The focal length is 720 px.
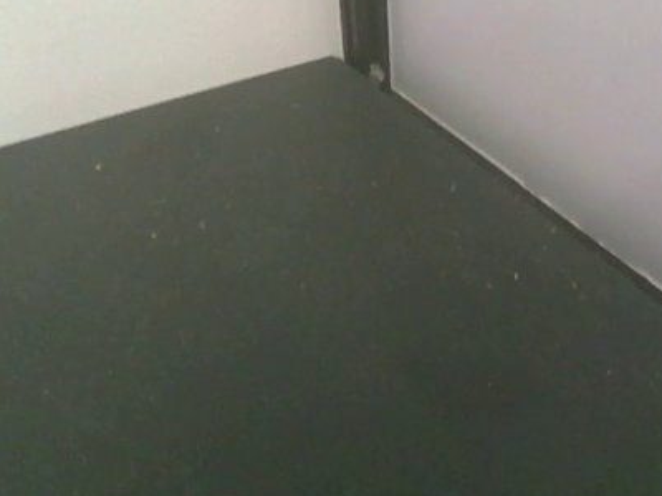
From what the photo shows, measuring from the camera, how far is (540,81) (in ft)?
1.435

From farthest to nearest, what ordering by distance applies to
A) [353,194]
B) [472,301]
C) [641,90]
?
[353,194] > [641,90] > [472,301]

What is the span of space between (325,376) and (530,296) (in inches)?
4.17

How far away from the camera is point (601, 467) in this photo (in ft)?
0.858

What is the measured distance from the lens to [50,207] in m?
0.432

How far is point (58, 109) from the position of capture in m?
0.537

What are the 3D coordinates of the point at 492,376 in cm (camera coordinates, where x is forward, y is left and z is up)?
(30.1, -6.9, -5.5)

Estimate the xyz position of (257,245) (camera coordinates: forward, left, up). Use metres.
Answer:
(0.387, 0.037, 0.002)

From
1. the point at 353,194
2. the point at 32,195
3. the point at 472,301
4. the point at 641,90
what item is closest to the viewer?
the point at 472,301

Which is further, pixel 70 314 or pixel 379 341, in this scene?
pixel 70 314

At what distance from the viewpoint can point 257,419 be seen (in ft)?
0.975

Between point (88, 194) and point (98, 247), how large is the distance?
2.21 inches

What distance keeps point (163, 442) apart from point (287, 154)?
217 mm

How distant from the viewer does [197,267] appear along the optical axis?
1.239 ft

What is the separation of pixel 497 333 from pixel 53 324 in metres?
0.206

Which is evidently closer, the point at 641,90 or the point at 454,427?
the point at 454,427

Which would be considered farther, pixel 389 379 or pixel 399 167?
pixel 399 167

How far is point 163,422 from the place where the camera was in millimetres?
302

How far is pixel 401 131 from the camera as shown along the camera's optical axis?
1.544 feet

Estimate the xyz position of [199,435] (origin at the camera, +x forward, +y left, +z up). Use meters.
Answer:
(0.295, 0.051, -0.074)

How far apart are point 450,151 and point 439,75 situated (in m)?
0.121

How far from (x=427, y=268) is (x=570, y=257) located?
0.244 feet

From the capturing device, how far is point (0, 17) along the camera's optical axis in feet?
1.601
